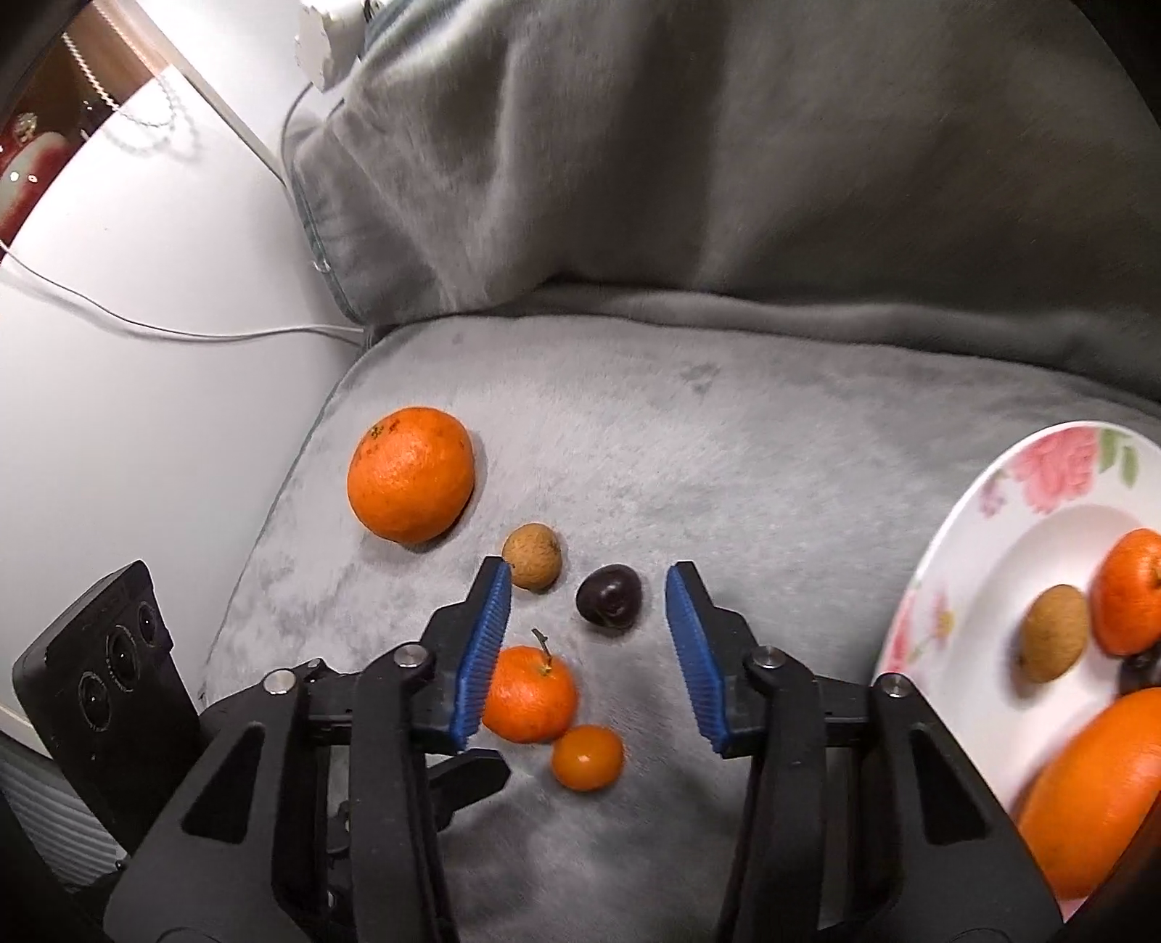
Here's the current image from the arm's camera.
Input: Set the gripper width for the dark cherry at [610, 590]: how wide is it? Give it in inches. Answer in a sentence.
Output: The estimated width of the dark cherry at [610, 590] is 0.9 inches.
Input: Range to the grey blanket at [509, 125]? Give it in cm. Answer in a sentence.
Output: Seen from the camera, the grey blanket at [509, 125] lies at a depth of 15.2 centimetres.
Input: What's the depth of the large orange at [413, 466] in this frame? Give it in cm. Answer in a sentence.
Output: From where the picture was taken, the large orange at [413, 466] is about 20.0 centimetres away.
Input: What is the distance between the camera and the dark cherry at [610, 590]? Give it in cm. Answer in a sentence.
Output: The dark cherry at [610, 590] sits 15.1 centimetres from the camera.
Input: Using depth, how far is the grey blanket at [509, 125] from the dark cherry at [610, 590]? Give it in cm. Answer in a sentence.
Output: Measured point to point, the grey blanket at [509, 125] and the dark cherry at [610, 590] are 19.4 centimetres apart.
